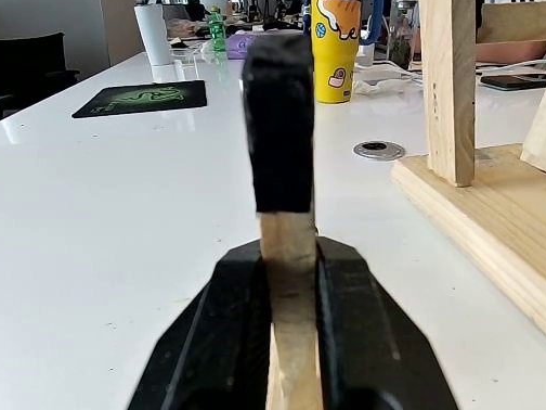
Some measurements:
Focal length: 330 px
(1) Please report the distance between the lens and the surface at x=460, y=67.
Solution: ~21.9 centimetres
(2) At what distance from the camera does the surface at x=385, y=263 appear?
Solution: ~21.9 centimetres
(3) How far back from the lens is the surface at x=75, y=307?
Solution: ~20.7 centimetres
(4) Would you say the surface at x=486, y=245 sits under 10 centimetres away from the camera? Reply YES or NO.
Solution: NO
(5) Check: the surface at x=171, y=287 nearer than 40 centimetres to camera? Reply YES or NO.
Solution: YES
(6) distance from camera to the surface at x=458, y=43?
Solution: ~21.3 centimetres
